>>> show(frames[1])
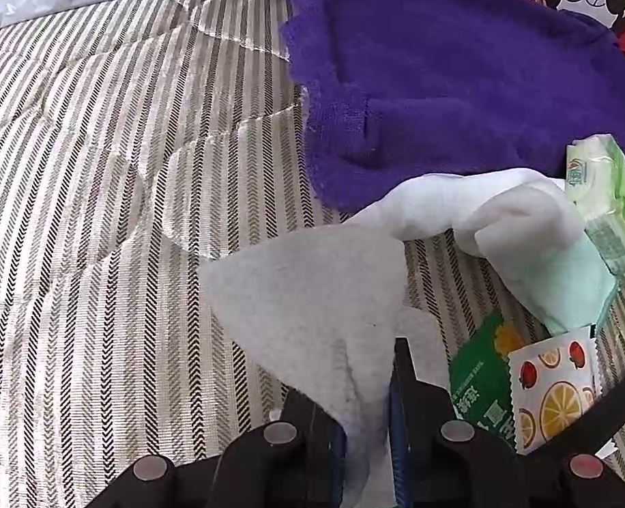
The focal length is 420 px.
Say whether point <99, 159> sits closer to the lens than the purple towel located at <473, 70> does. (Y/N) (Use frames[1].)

Y

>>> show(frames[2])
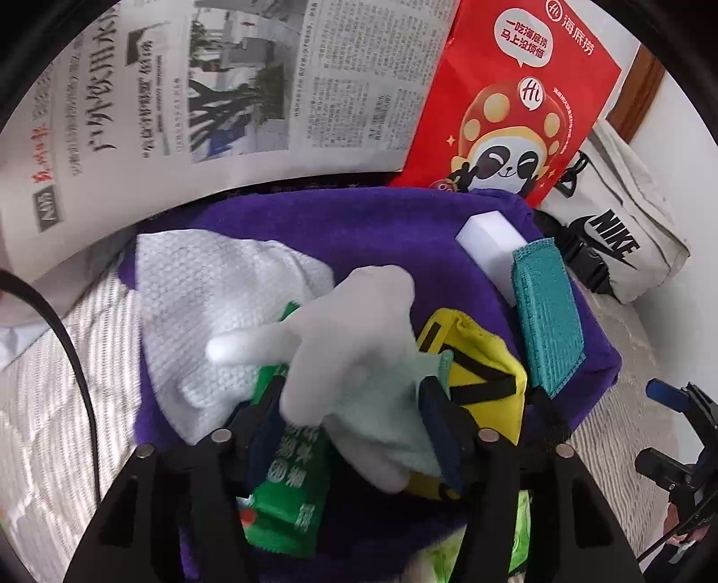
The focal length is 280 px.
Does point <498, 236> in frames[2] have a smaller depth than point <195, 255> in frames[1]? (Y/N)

N

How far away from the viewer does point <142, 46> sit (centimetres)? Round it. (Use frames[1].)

21 cm

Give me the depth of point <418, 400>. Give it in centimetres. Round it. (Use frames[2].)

10 cm

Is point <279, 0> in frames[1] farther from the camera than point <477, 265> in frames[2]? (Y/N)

Y

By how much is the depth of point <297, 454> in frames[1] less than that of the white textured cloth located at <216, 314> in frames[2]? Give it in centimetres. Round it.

4 cm

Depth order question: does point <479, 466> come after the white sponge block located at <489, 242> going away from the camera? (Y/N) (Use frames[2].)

N

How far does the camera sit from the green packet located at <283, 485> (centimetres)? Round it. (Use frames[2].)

10 cm

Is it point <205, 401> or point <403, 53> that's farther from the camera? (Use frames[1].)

point <403, 53>

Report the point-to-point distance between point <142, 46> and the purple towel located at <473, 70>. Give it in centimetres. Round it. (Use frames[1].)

22 cm

